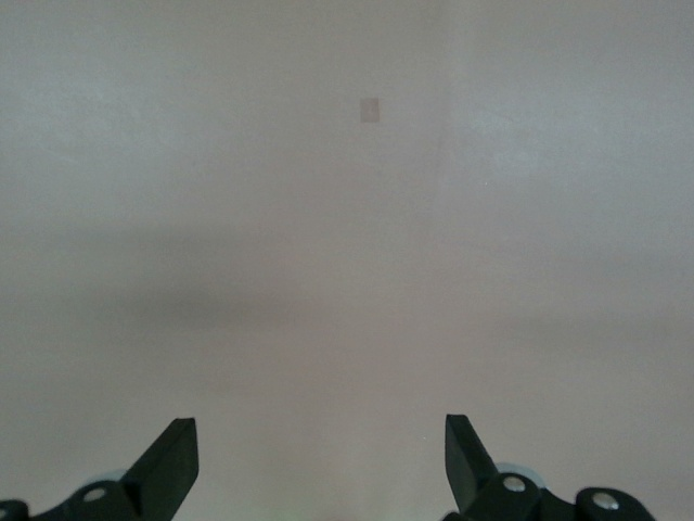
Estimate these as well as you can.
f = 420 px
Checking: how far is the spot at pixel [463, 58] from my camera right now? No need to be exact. Around 51 cm.
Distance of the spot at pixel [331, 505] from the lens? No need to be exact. Somewhere near 65 cm.
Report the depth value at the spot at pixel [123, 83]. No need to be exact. Somewhere near 52 cm.
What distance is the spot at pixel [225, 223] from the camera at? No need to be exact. Somewhere near 56 cm.
